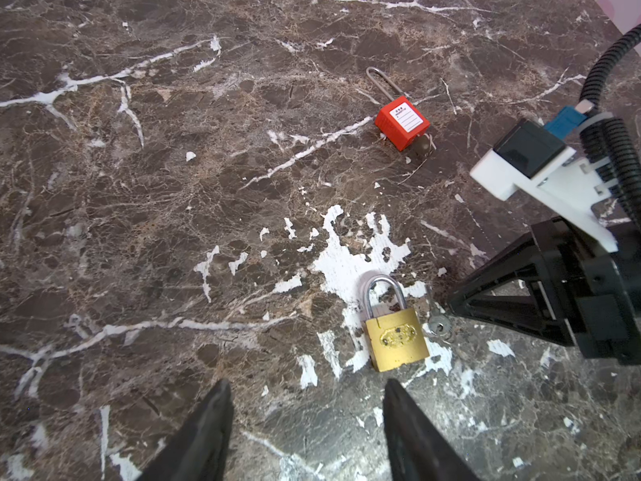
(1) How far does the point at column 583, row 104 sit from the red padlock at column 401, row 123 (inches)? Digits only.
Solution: 5.8
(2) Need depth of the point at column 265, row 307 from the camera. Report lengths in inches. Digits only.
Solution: 8.9
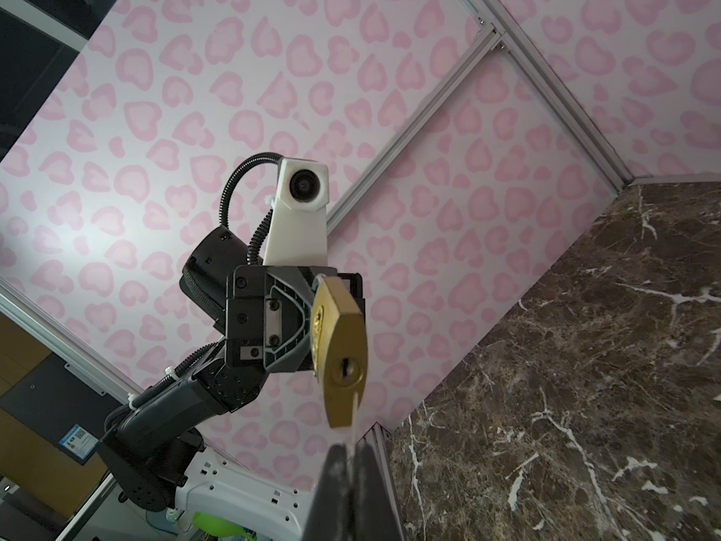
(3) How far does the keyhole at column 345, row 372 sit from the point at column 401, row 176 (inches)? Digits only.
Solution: 25.2
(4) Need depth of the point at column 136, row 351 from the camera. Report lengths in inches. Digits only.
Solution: 28.9
